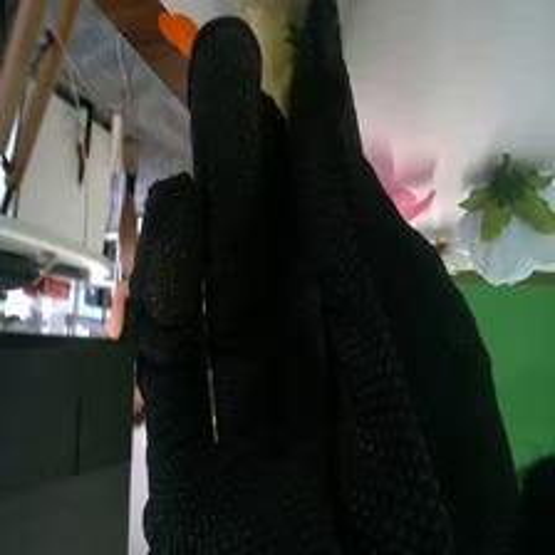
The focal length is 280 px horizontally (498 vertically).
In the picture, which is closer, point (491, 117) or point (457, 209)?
point (491, 117)

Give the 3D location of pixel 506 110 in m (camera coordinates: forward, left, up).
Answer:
(0.125, -0.102, 0.042)

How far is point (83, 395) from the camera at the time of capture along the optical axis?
551 mm

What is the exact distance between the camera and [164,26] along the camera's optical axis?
0.110 meters

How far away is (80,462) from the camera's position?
542 mm

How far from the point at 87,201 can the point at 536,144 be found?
2.129m

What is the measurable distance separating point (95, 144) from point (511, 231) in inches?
84.88

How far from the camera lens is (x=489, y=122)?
0.434ft

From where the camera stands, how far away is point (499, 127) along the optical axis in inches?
5.28

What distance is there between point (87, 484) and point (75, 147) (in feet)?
5.211

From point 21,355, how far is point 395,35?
0.639 m

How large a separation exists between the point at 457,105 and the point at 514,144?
4.0cm

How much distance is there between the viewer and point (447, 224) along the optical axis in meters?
0.222

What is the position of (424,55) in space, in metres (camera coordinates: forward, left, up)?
(0.108, -0.056, 0.048)

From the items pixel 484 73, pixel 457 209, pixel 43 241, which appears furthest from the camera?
pixel 43 241

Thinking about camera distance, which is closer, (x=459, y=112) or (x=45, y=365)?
(x=459, y=112)

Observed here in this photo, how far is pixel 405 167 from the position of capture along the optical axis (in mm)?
169

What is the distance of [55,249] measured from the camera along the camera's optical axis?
17.94 inches

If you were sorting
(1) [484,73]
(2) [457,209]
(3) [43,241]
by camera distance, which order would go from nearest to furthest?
(1) [484,73] < (2) [457,209] < (3) [43,241]

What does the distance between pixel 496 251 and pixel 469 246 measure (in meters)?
0.014

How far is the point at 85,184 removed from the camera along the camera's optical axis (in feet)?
5.753

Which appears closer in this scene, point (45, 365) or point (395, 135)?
point (395, 135)

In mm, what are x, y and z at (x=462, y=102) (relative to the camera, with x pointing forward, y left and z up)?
(125, -82, 44)
